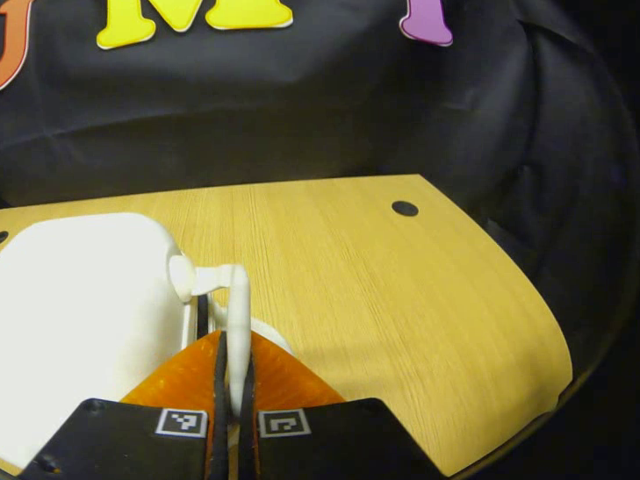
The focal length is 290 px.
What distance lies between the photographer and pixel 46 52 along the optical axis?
190mm

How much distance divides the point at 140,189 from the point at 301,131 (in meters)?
0.349

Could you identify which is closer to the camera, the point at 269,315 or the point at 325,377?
the point at 325,377

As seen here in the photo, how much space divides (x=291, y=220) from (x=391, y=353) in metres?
0.281

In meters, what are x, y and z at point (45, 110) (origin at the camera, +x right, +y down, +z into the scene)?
(-0.491, -0.277, 0.267)

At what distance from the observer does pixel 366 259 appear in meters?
0.406

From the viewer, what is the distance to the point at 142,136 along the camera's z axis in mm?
390

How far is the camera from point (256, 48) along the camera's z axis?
344mm

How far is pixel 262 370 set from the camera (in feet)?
0.340

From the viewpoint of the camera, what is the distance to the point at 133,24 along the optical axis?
23.9 centimetres

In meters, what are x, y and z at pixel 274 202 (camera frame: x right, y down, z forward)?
(-0.081, -0.077, 0.492)

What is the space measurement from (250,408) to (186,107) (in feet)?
1.595

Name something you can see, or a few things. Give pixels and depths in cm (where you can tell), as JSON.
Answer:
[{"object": "white hard-shell suitcase", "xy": [68, 327]}, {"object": "light wooden tabletop", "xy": [383, 311], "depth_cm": 33.7}]

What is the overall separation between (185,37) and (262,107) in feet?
0.650

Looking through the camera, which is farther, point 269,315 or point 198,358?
point 269,315

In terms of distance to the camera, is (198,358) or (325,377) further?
(325,377)

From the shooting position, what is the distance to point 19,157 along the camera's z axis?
29.3 cm

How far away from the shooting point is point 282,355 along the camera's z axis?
11.8 centimetres
